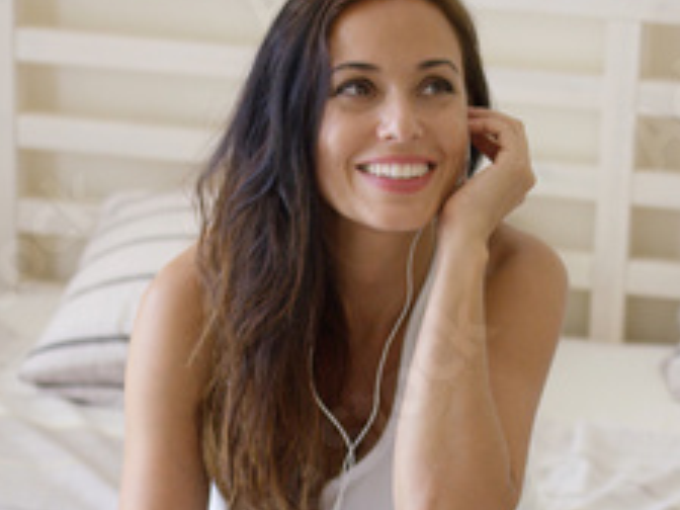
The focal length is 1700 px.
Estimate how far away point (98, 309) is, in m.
2.35
